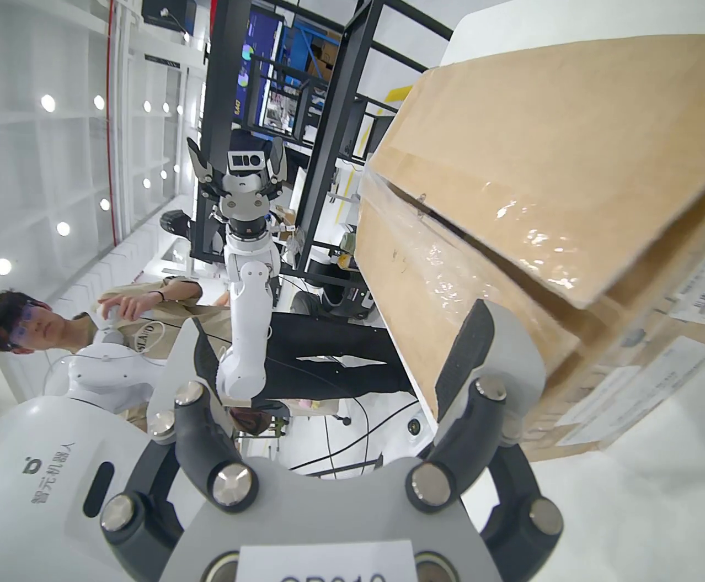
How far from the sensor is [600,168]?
0.354ft

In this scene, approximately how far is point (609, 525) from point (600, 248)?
26.5cm

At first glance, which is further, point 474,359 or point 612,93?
point 612,93

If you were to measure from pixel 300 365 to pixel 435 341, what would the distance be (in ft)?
2.767

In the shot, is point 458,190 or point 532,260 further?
point 458,190

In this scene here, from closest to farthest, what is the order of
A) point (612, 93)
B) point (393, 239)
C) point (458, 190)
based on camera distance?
point (612, 93) < point (458, 190) < point (393, 239)

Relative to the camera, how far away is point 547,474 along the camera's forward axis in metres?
0.256

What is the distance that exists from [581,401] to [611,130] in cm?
13.7

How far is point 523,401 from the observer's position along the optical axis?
0.074m

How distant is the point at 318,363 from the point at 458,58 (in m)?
0.970

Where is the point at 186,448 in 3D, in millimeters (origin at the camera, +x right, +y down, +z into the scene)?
(-40, 38, 62)

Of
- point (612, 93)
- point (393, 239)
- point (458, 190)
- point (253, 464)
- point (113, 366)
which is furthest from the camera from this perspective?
point (113, 366)

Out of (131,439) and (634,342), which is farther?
(131,439)

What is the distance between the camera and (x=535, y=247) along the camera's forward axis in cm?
12.4

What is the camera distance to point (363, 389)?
1064 millimetres

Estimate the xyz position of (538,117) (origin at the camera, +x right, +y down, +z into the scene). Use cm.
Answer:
(10.5, -9.7, 14.2)

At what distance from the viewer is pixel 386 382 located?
3.637 ft

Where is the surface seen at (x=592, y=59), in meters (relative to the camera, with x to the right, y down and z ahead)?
(0.122, -0.117, 0.119)

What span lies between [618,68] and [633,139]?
0.142ft

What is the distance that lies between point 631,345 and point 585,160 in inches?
3.50

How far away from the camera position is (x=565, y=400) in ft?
0.443

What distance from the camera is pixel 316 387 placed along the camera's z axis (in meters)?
0.978

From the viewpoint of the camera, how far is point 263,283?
51.6 cm
